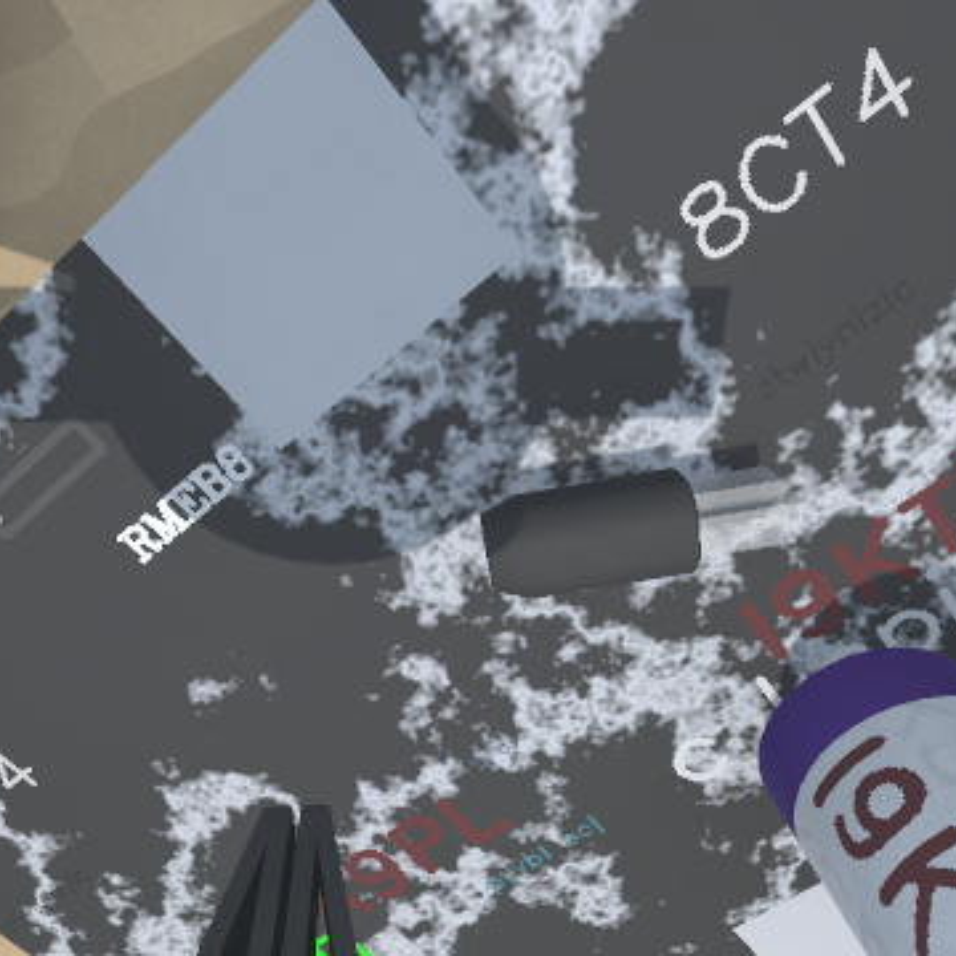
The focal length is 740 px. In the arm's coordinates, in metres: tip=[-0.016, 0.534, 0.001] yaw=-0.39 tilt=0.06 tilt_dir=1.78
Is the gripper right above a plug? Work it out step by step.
Plug: at (628, 529)
Spot straight below the gripper: (340, 568)
Error right in the image ~ 0.047 m
Error up in the image ~ 0.014 m
Image right, in the arm's axes = (cos(yaw), sin(yaw)) = (cos(-0.39), sin(-0.39)) = (0.925, -0.380)
Image up, in the arm's axes = (-sin(yaw), cos(yaw)) = (0.380, 0.925)
Move = error right * image right + error up * image up = 0.047 * (0.925, -0.380) + 0.014 * (0.380, 0.925) = (0.049, -0.005) m
Target = tip + move = (-0.016, 0.534) + (0.049, -0.005) = (0.033, 0.529) m
Distance to move = sqrt(0.049**2 + (-0.005)**2) = 0.049 m
Lined up (within 0.02 m)? 0.049 >= 0.02, so no
